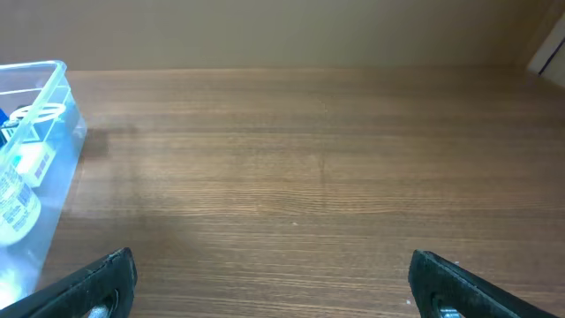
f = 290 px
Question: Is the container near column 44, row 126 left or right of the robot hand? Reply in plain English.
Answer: Left for the container.

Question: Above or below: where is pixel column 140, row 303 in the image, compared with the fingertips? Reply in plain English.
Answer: In the image, pixel column 140, row 303 is below the fingertips.

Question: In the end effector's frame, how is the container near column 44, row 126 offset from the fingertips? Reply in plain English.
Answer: It's 27.9 cm to the left, 3.4 cm down and 24.5 cm forward.

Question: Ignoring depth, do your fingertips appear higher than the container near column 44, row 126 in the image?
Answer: No.

